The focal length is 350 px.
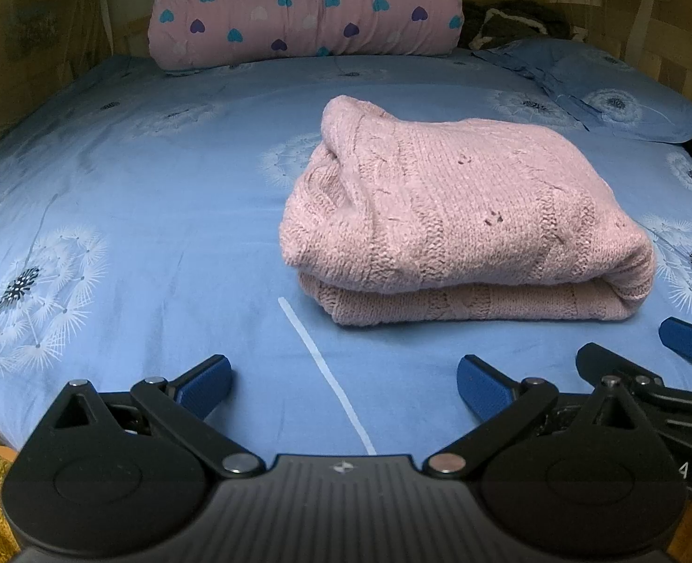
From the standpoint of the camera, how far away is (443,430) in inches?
5.80

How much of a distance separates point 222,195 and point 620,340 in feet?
1.106

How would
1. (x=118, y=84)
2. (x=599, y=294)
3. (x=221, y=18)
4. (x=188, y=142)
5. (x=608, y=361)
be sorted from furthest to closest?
1. (x=118, y=84)
2. (x=221, y=18)
3. (x=188, y=142)
4. (x=599, y=294)
5. (x=608, y=361)

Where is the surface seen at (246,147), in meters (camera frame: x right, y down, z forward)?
(-0.116, -0.156, 0.375)

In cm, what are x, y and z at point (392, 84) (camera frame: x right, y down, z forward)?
(8.9, -38.0, 59.5)

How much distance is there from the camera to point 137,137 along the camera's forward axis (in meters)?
0.456

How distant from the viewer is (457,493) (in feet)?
0.168

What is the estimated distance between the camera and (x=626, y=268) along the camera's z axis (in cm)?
14.7

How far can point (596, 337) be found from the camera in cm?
17.5

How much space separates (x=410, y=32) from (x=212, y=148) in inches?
27.22

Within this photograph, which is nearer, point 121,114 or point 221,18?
point 121,114

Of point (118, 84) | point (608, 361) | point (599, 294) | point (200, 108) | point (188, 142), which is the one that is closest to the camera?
point (608, 361)

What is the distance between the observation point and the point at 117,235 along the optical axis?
0.278m

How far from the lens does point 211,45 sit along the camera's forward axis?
2.370ft

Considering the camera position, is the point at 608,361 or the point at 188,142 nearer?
the point at 608,361

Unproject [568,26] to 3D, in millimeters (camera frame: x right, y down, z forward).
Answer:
(843, -960, 840)

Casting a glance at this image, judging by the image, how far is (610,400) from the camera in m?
0.074

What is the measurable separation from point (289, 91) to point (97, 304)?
0.516 metres

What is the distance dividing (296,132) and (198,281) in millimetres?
261

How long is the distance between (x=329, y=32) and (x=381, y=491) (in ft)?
3.151

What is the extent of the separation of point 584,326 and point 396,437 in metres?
0.139

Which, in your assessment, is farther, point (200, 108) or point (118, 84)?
point (118, 84)

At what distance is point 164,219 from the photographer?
280mm
